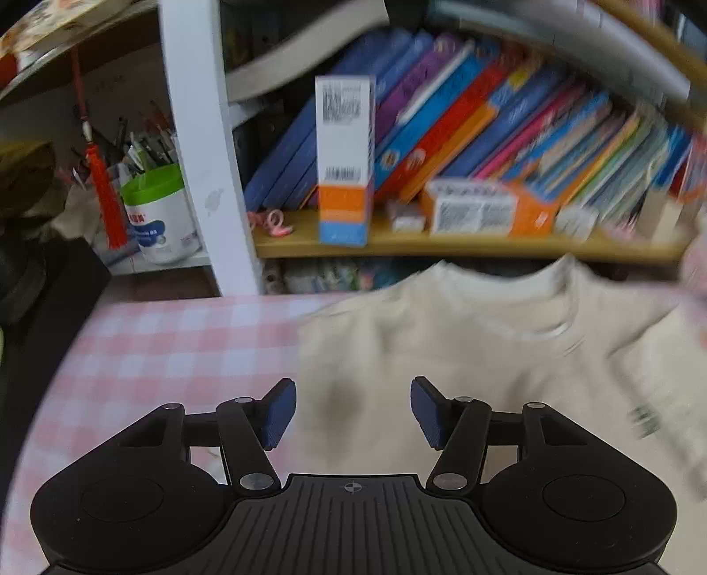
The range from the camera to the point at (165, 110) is 35.1 cm.
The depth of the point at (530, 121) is 27.9 cm.
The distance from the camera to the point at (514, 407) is 19.8 cm.
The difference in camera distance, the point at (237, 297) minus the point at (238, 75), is 9.0 cm.
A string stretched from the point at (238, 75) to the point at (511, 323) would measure 30.2 cm.
